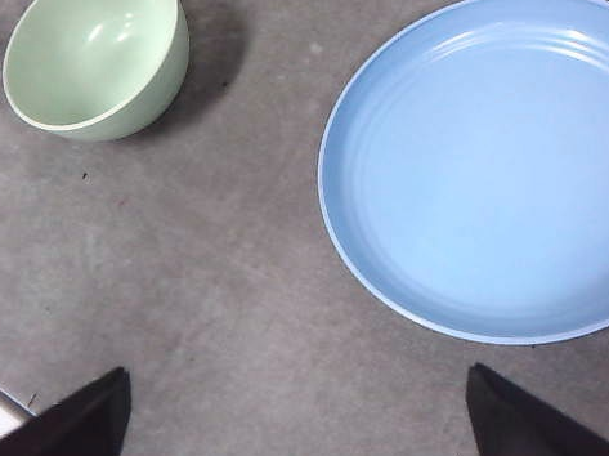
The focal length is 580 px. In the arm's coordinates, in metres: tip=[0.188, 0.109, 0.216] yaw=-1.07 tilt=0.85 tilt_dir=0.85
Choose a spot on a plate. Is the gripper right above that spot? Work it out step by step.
Plate: at (514, 164)
Spot straight below the gripper: (437, 451)
Error right in the image: about 0.056 m
Error up in the image: about 0.151 m
Image right, in the arm's axes = (cos(yaw), sin(yaw)) = (cos(-1.07), sin(-1.07)) = (0.480, -0.877)
Image up, in the arm's axes = (-sin(yaw), cos(yaw)) = (0.877, 0.480)
Move = error right * image right + error up * image up = 0.056 * (0.480, -0.877) + 0.151 * (0.877, 0.480) = (0.159, 0.023) m
Target = tip + move = (0.188, 0.109) + (0.159, 0.023) = (0.347, 0.132) m
Length of the move = sqrt(0.159^2 + 0.023^2) = 0.161 m
Lined up (within 0.02 m)? 0.161 >= 0.02, so no
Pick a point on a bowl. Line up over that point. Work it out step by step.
Bowl: at (94, 48)
Spot straight below the gripper: (437, 451)
Error right in the image: about -0.222 m
Error up in the image: about 0.287 m
Image right, in the arm's axes = (cos(yaw), sin(yaw)) = (cos(-1.07), sin(-1.07)) = (0.480, -0.877)
Image up, in the arm's axes = (-sin(yaw), cos(yaw)) = (0.877, 0.480)
Move = error right * image right + error up * image up = -0.222 * (0.480, -0.877) + 0.287 * (0.877, 0.480) = (0.145, 0.332) m
Target = tip + move = (0.188, 0.109) + (0.145, 0.332) = (0.333, 0.441) m
Length of the move = sqrt(0.145^2 + 0.332^2) = 0.362 m
Lined up to begin with (within 0.02 m)? 0.362 >= 0.02, so no
